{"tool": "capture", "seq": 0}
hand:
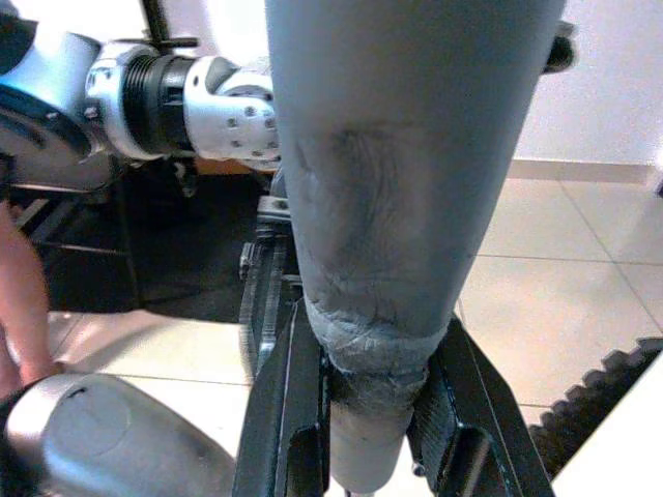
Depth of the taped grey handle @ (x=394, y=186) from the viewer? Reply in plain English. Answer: It's roughly 6.8 cm from the lens.
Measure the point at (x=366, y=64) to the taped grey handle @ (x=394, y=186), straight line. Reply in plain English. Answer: approx 1.9 cm
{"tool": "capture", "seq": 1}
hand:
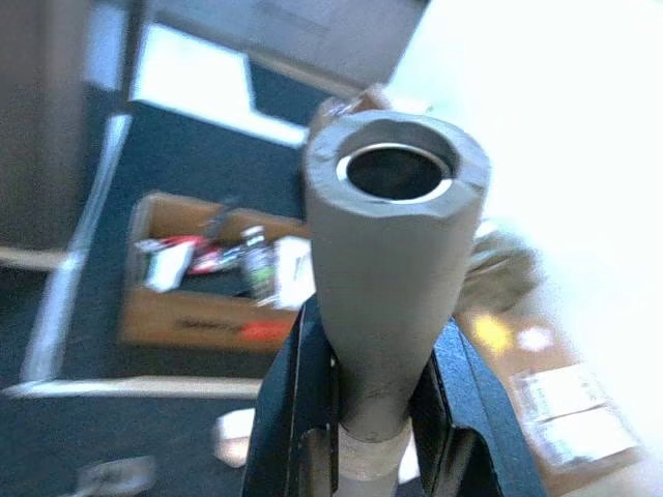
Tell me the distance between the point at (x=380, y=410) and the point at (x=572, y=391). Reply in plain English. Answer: 104.4 cm
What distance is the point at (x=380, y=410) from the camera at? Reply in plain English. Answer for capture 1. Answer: Estimated at 8.1 cm.
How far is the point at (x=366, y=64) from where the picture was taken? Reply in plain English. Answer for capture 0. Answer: 6.1 cm, roughly.
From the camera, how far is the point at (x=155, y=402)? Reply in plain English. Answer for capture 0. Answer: Roughly 36.1 cm from the viewpoint.
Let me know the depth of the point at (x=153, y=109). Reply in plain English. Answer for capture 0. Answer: 24.4 cm.
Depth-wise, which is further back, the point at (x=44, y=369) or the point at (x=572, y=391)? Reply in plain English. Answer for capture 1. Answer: That's the point at (x=572, y=391).
